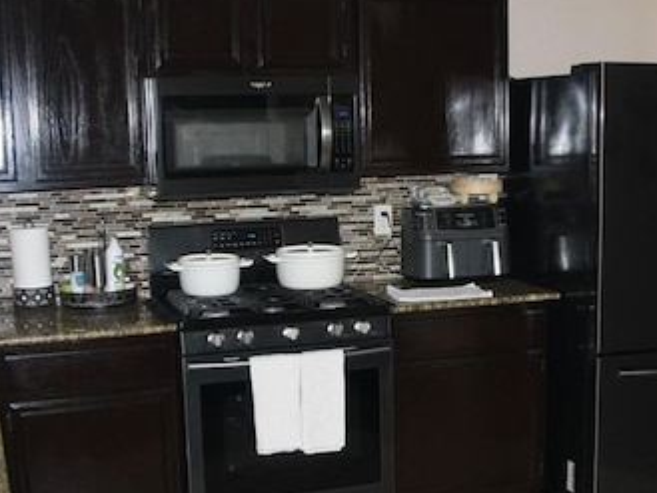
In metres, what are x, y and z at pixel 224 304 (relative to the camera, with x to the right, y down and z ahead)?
(-0.36, 0.21, 3.75)

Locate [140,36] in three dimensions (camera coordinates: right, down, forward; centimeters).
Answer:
(-66, -74, 381)

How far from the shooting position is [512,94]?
4308 millimetres

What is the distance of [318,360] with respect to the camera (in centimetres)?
363

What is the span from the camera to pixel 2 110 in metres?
3.73

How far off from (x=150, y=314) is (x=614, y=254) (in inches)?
66.4

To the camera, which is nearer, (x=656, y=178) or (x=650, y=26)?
(x=656, y=178)

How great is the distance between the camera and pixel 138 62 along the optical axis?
3814 millimetres

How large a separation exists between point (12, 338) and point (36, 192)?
2.38 ft

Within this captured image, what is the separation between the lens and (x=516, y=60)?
4.56 meters

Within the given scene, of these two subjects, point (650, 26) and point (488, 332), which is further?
point (650, 26)

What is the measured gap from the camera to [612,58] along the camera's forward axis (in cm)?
471

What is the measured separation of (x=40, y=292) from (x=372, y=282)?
4.27 feet

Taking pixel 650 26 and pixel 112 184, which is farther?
pixel 650 26

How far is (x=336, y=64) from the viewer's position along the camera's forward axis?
4013 millimetres

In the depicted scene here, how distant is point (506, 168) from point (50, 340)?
191cm

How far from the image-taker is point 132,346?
356 cm

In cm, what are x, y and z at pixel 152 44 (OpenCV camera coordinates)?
(-62, -71, 382)

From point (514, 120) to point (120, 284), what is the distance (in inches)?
66.7

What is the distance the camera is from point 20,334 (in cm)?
346

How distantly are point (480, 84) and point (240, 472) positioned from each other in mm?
1777
